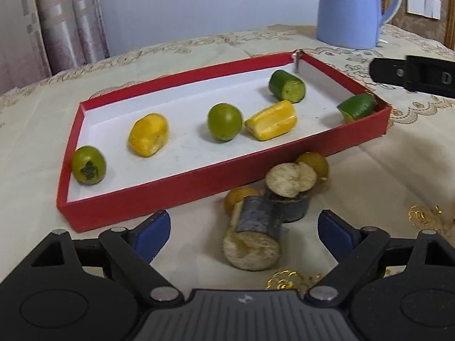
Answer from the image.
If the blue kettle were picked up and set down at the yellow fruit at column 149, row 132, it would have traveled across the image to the left.
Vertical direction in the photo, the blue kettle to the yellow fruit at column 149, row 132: down.
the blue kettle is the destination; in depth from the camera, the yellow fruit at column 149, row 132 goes farther
